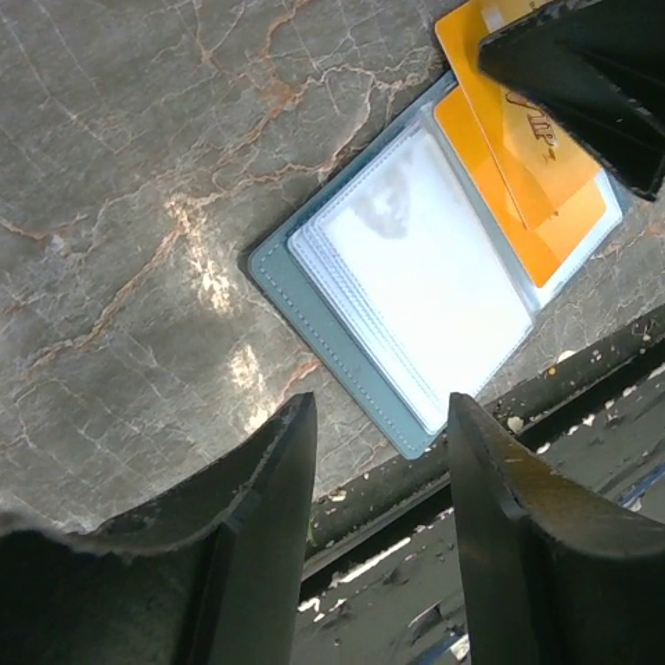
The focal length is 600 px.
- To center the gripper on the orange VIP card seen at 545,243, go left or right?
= right
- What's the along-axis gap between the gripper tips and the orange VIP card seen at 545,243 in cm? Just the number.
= 10.4
